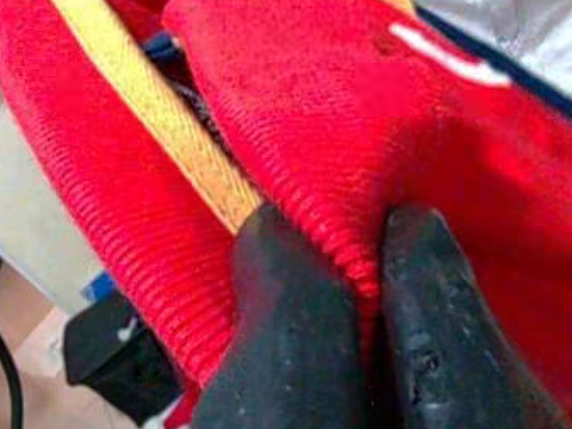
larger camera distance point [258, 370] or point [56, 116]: point [56, 116]
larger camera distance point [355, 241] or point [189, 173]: point [189, 173]
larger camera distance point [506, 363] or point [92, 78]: point [92, 78]
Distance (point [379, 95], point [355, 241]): 35 mm
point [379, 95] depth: 104 mm
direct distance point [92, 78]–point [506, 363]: 95 mm
